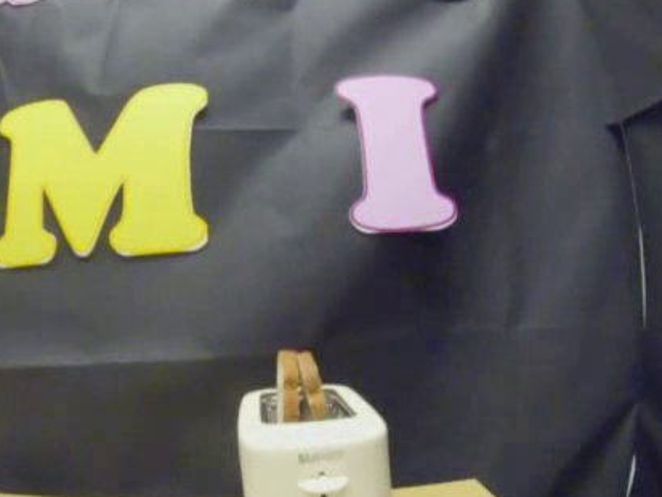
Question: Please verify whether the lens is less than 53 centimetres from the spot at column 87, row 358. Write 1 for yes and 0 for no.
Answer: 0

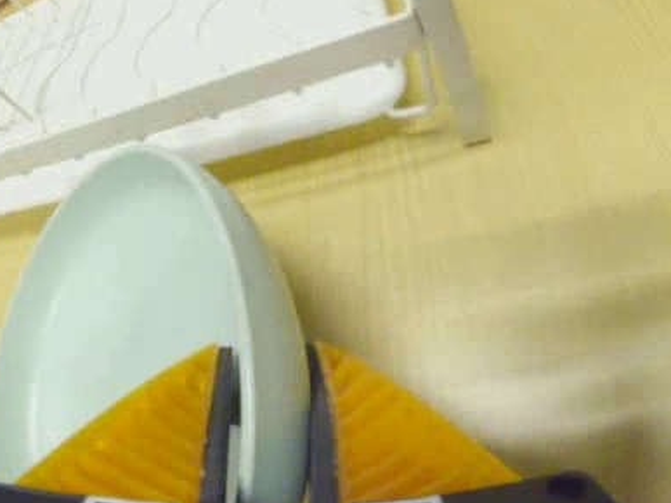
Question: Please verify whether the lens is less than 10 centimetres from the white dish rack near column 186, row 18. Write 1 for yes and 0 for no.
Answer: 0

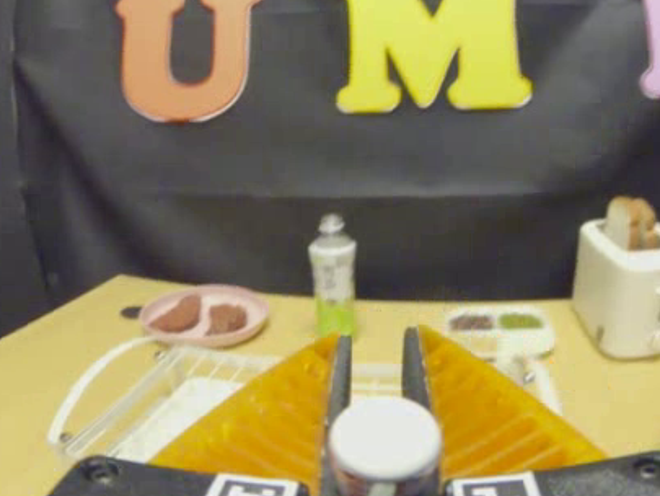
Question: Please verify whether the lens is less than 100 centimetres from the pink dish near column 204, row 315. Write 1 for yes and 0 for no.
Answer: 1

